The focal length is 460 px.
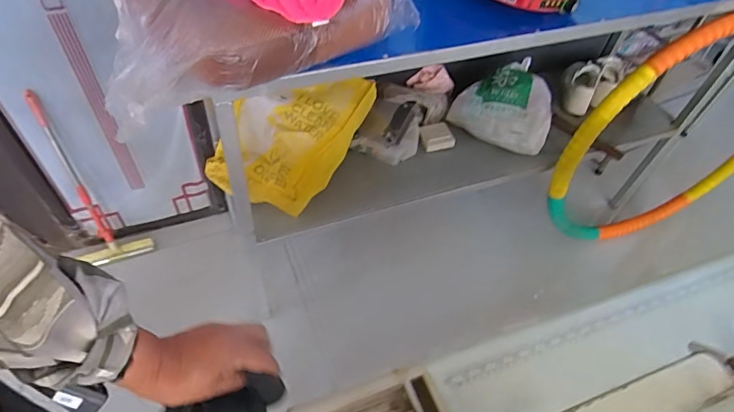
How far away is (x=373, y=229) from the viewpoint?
1642 mm

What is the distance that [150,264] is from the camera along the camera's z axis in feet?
5.124

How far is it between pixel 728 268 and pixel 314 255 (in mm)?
1174

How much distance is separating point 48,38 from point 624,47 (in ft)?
6.907

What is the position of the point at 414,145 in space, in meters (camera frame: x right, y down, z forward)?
(0.141, -0.179, 1.354)

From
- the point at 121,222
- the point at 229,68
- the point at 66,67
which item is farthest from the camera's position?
the point at 121,222

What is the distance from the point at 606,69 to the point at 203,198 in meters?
1.463

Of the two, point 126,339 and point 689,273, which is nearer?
point 126,339

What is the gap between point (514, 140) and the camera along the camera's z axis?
1.339 metres

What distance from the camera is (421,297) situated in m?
1.594

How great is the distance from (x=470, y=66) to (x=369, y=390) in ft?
3.563

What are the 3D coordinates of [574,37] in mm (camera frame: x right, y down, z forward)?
(454, -368, 1006)

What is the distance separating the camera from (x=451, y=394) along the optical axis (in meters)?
0.578

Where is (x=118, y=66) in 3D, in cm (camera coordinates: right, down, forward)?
(-43.7, -24.5, 81.0)

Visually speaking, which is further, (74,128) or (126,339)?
(74,128)

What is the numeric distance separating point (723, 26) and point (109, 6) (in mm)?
1485

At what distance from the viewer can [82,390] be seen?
0.444 meters

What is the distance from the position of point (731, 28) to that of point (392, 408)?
128.7cm

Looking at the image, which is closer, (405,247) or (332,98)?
(332,98)

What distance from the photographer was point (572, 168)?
4.321 feet

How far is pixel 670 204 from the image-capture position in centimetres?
183.2

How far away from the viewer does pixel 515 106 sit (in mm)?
1327

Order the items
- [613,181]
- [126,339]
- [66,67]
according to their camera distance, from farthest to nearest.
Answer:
1. [613,181]
2. [66,67]
3. [126,339]
